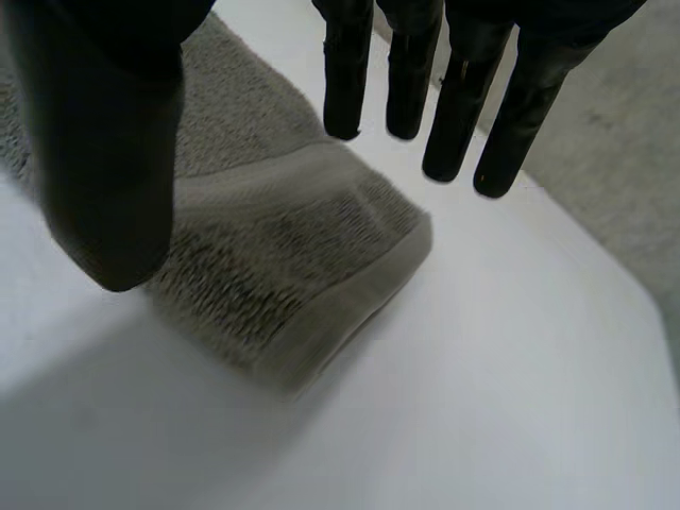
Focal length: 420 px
(1) From the camera, how far is point (614, 98)?
1: 744 mm
2: 517 mm
3: 1070 mm
Solution: 2
(2) How far away from the viewer does point (658, 276) sit?
1: 1078 mm
2: 564 mm
Solution: 2
(3) What is the distance between the camera and point (662, 274)?
1: 1074 mm
2: 560 mm
3: 2061 mm
Solution: 2
(4) How far is point (630, 230) from me, looking through this camera?
1: 561 mm
2: 308 mm
Solution: 1
(5) What's the camera depth reading for point (634, 166)?
1: 533 mm
2: 1512 mm
3: 898 mm
Solution: 1
(6) Quick one: depth of point (597, 236)?
1: 1052 mm
2: 324 mm
3: 584 mm
4: 180 mm
Solution: 3
(7) Depth to point (600, 238), please.
1: 373 mm
2: 583 mm
3: 238 mm
4: 913 mm
Solution: 2
(8) I'm wondering how far point (634, 166) is from point (597, 236).
1: 155 mm
2: 103 mm
Solution: 2
